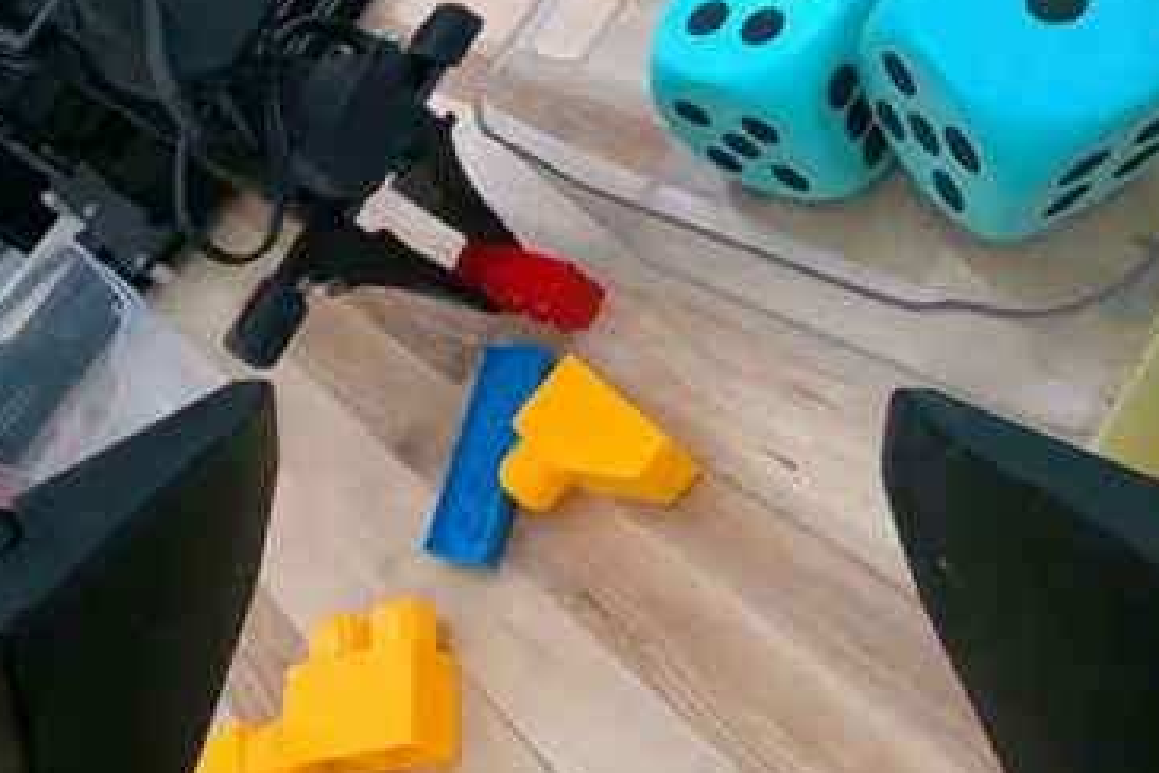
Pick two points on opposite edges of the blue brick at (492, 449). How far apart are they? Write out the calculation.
Real size ~ 9.8 cm
Opposite edges: (459, 560), (524, 344)
Size in the image = sqrt((524 - 459)**2 + (560 - 344)**2) = 226 px
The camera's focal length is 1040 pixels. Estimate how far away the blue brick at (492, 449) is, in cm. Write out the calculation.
Depth = focal length * real size / size in the image = 1040 * 9.8 / 226 = 45.1 cm
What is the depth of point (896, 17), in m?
0.323
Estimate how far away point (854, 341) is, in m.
0.386
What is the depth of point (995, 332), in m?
0.358
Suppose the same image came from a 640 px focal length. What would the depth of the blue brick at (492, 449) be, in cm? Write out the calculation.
Depth = focal length * real size / size in the image = 640 * 9.8 / 226 = 27.8 cm
